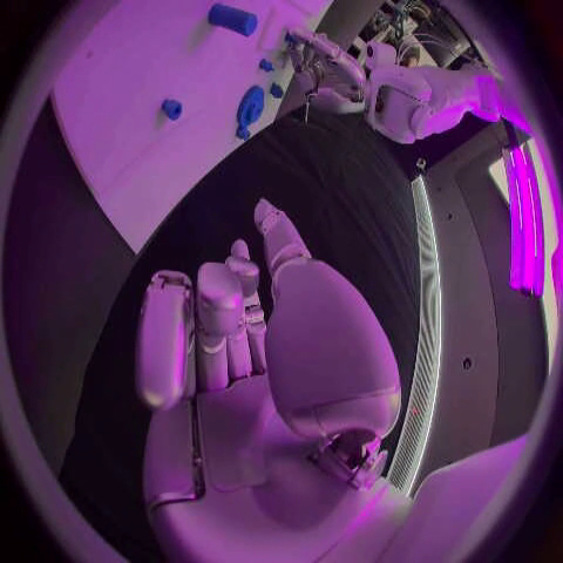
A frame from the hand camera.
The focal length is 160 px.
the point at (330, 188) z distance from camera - 853 mm
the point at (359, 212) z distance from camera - 921 mm
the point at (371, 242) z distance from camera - 907 mm
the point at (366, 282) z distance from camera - 817 mm
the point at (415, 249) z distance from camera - 1250 mm
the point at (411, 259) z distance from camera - 1139 mm
